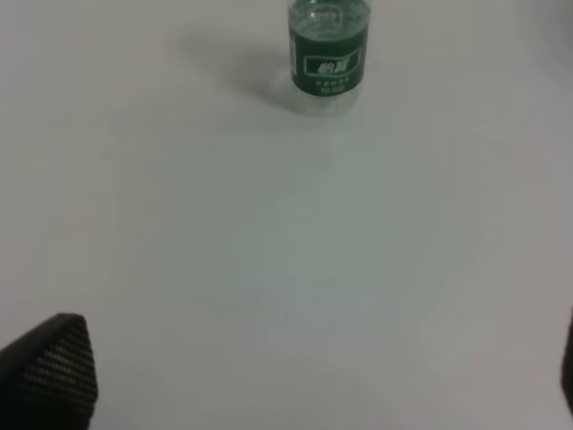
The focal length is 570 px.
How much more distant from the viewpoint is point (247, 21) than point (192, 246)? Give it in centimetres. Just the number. 16.0
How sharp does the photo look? Slightly soft and grainy
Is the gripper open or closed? The gripper is open, with its fingers far apart.
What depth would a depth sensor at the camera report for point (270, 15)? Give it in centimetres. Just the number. 55.8
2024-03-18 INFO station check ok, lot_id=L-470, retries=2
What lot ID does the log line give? The lot ID is L-470.
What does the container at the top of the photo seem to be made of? Clear plastic
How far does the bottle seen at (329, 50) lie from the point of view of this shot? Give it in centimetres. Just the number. 41.2
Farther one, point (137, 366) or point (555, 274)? point (555, 274)
